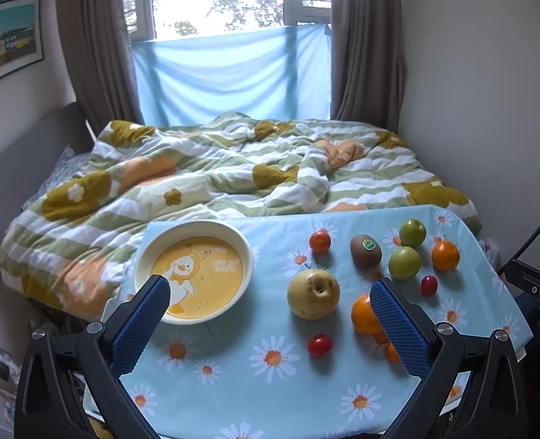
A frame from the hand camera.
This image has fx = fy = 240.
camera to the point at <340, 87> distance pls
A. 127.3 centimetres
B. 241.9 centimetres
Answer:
A.
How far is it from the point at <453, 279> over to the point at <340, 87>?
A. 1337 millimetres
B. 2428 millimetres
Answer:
A.
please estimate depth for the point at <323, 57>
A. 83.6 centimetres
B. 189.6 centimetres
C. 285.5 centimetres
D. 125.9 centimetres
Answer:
D.
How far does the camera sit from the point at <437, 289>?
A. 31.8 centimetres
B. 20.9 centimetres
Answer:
A.
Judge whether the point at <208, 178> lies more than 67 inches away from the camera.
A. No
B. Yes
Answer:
A.
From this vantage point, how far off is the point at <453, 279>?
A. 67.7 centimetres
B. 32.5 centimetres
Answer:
B.
